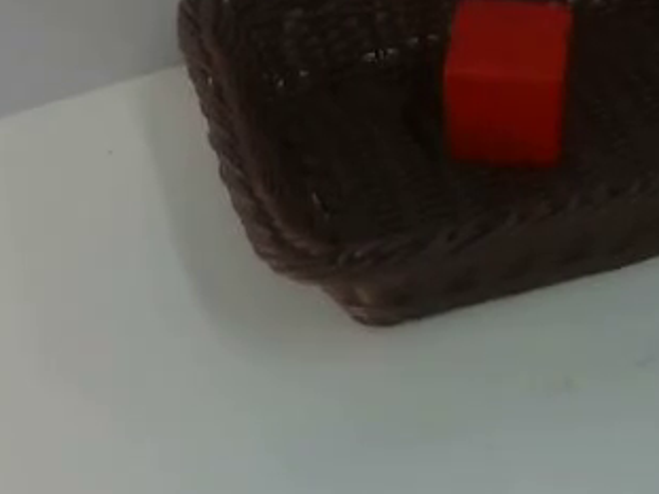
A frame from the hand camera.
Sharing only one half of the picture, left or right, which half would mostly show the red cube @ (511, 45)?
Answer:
right
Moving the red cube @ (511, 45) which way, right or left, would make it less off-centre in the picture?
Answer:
left
